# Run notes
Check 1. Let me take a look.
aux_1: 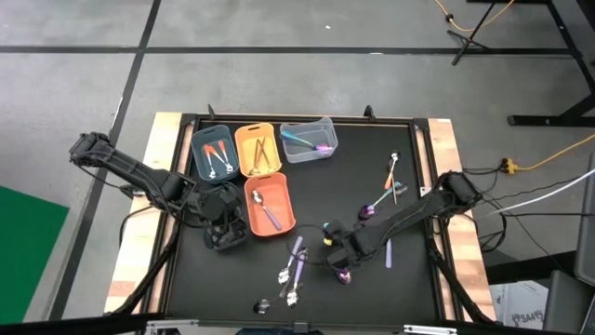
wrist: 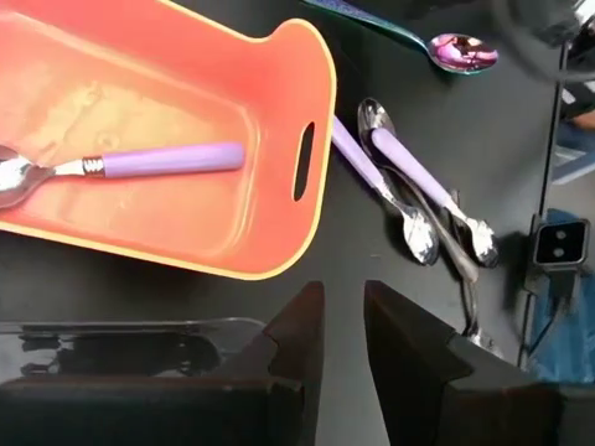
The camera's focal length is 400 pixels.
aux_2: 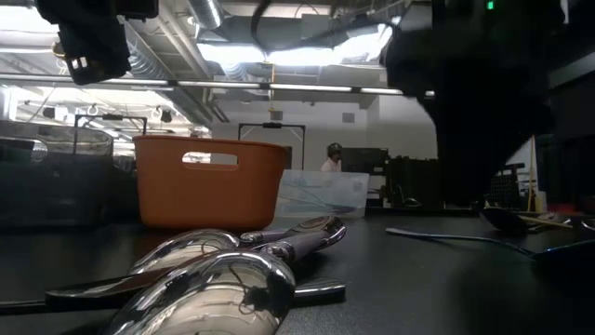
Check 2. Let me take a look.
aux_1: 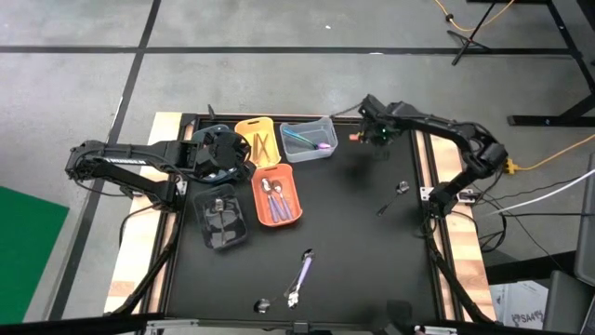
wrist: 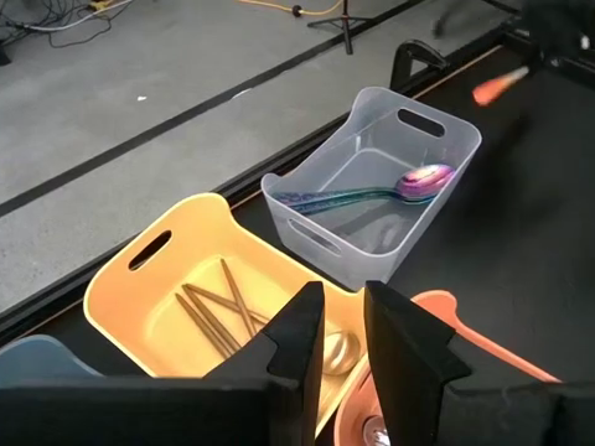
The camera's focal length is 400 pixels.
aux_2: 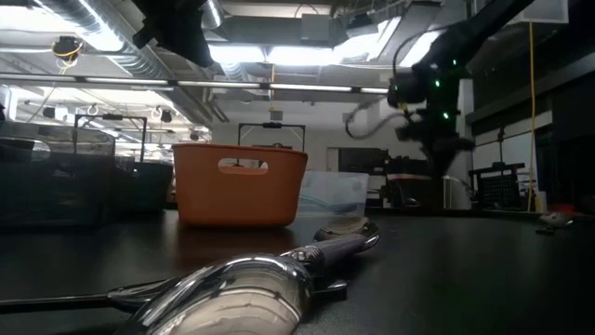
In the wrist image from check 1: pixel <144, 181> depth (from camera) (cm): 23.3
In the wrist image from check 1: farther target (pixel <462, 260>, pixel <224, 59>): pixel <462, 260>
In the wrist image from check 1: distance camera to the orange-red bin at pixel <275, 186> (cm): 24.0
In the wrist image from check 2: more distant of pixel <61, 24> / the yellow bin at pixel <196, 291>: pixel <61, 24>
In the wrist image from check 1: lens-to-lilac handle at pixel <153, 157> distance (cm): 22.8
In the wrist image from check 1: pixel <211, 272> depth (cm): 17.0
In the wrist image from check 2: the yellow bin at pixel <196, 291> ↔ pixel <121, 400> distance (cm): 36.0
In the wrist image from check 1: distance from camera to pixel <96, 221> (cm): 21.8
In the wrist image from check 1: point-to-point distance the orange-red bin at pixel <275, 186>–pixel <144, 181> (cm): 7.6
